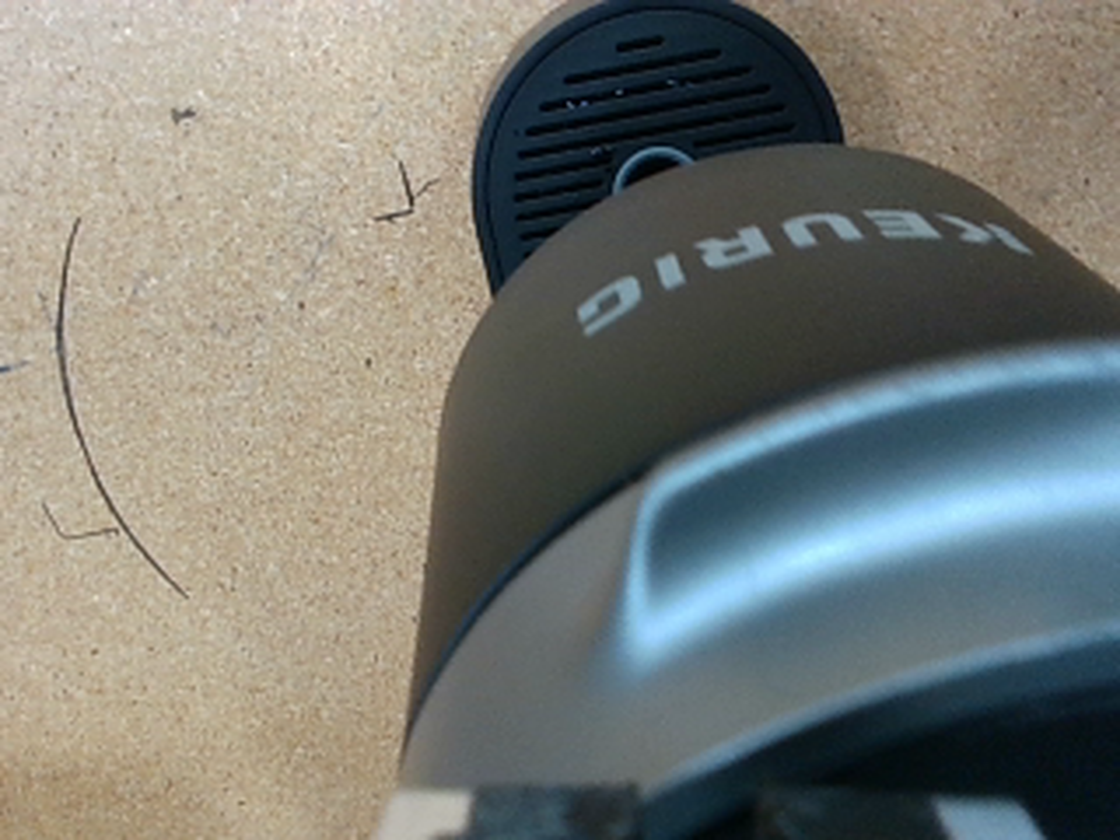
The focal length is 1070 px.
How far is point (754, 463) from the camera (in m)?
0.104
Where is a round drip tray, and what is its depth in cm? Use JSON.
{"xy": [652, 120], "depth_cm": 32.9}
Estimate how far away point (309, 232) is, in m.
0.370
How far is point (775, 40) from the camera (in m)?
0.320
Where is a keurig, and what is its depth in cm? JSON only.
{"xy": [754, 421], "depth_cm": 10.4}
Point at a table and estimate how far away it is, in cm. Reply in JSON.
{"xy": [211, 386], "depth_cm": 39.6}
